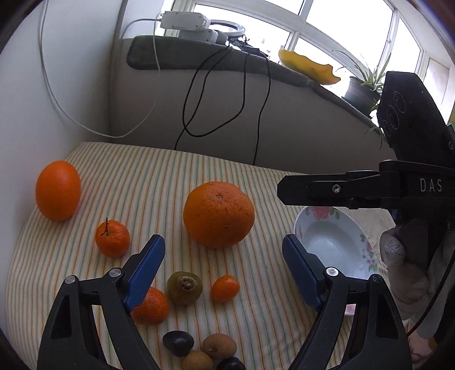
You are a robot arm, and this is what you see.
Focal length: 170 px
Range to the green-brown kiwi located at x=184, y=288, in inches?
4.9in
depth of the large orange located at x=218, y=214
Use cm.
16.0cm
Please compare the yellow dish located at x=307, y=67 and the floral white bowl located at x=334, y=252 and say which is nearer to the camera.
the floral white bowl
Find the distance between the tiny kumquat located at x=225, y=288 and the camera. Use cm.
14.0cm
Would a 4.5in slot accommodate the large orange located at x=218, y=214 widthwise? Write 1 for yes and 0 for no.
1
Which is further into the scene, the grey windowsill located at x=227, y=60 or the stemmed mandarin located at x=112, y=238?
the grey windowsill
